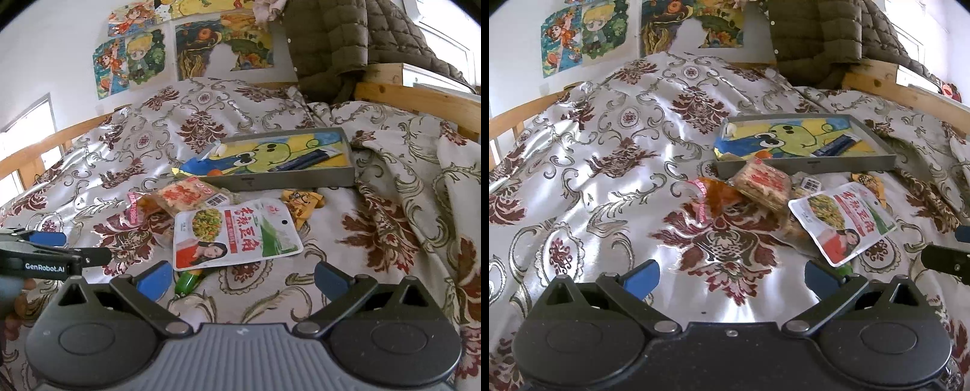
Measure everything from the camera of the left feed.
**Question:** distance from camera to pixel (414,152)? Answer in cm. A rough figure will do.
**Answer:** Its depth is about 28 cm.

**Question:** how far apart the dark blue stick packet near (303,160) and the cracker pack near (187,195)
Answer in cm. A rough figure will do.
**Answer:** Looks like 24 cm.

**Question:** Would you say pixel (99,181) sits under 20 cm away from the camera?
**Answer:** no

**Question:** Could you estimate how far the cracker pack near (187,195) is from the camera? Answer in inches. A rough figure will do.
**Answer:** Maybe 14 in.

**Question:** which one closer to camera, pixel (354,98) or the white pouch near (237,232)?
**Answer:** I'd say the white pouch near (237,232).

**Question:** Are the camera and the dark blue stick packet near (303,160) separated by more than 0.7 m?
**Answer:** no

